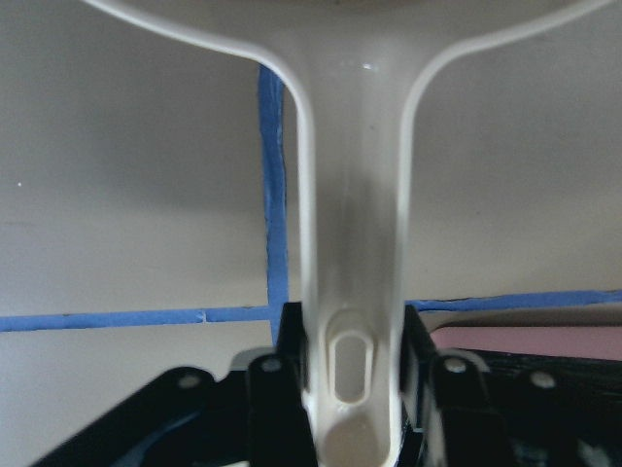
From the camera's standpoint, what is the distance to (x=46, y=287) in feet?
0.70

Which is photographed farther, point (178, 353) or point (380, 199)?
point (178, 353)

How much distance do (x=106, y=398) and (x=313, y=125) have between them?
19.9 centimetres

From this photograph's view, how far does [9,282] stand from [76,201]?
0.06 meters

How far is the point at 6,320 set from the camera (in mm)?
220

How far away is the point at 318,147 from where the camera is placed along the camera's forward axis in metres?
0.14

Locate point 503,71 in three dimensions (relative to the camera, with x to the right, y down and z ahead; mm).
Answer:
(76, -65, 181)

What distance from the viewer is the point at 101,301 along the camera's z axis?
0.714 ft

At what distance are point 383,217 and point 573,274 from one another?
0.460 ft

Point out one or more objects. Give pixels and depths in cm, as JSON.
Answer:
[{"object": "dustpan handle", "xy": [354, 243], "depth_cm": 14.8}]

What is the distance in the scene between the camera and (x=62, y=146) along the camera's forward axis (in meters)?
0.18

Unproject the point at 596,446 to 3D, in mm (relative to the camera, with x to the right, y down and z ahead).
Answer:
(57, 43, 90)

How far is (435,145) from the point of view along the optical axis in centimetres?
19.3

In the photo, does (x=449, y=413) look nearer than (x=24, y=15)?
Yes

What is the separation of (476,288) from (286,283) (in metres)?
0.10

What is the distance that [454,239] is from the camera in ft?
0.70

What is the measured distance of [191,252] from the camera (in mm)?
209

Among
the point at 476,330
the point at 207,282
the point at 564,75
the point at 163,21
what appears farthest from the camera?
the point at 476,330
